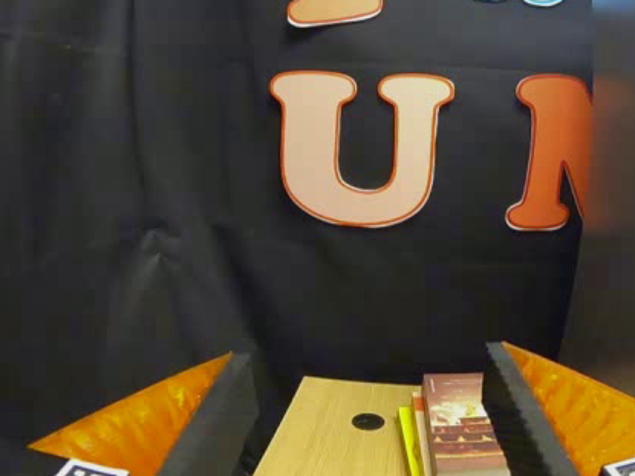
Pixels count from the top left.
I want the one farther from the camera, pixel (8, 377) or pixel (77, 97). pixel (77, 97)
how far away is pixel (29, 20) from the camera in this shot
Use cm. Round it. about 60 centimetres
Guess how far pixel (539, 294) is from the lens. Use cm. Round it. about 89 centimetres
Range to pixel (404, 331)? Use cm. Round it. about 98 centimetres
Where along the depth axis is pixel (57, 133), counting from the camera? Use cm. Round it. about 71 centimetres
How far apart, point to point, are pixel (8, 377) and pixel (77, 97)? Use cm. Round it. about 54 centimetres
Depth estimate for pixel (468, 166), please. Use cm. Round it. about 85 centimetres
